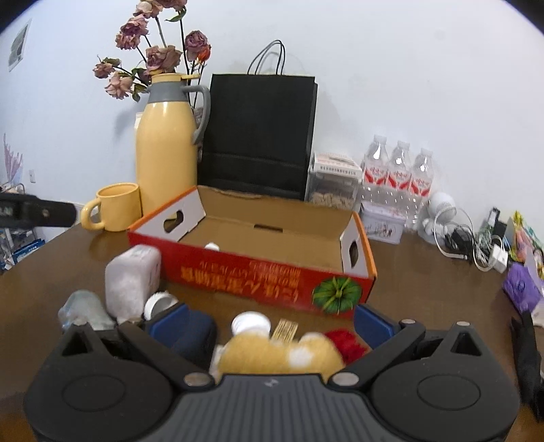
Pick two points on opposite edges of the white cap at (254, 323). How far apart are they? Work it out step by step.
True size ≈ 4.3 cm
Opposite edges: (231, 323), (270, 324)
Apparent size = √((270 − 231)² + (324 − 323)²) = 39 px
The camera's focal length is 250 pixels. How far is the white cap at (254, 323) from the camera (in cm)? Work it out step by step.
Depth = focal length × true size / apparent size = 250 × 4.3 / 39 = 27.6 cm
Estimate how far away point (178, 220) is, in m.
0.45
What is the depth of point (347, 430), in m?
0.04
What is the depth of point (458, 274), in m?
0.44
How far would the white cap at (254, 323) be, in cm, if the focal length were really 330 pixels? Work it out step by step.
Depth = focal length × true size / apparent size = 330 × 4.3 / 39 = 36.4 cm
